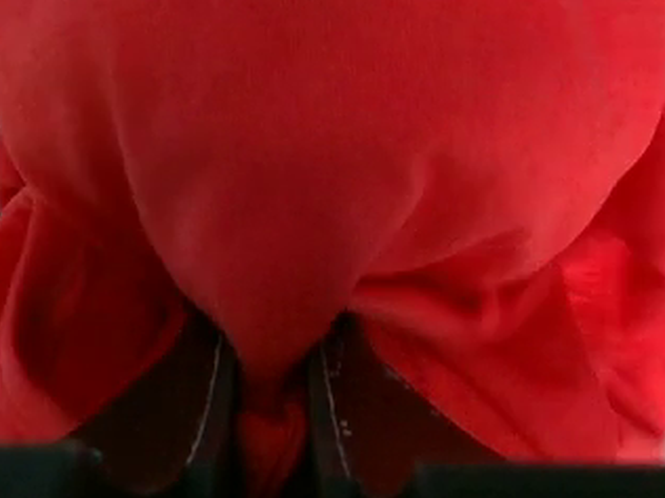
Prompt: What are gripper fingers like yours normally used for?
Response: They are normally used for grasping and holding things.

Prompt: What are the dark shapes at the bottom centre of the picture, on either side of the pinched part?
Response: They look like the fingers of your own gripper.

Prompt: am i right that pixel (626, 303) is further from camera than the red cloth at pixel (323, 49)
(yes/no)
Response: Yes.

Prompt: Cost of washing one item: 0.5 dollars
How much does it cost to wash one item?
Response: Washing one item costs 0.5 dollars.

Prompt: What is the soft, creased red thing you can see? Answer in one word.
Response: Cloth.

